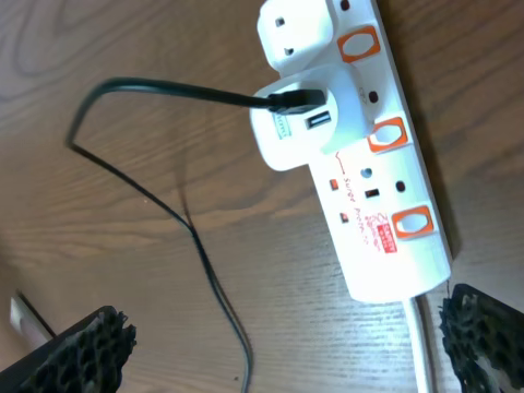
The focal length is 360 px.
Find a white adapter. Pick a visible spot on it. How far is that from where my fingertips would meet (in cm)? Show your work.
Where the fingertips would meet: pixel (271, 324), depth ≈ 9.5 cm
White adapter: pixel (324, 43), depth ≈ 20.8 cm
Ahead = object depth − fingertip depth = 20.8 − 9.5 = 11.3 cm
Right of the fingertips ≈ 3.1 cm
Down from the fingertips ≈ -12.4 cm
Straight-line distance = √(ahead² + right² + down²) = √(11.3² + 3.1² + (-12.4)²) = 17.1 cm
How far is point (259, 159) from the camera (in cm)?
28.3
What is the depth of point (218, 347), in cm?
35.9
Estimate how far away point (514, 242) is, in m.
0.207
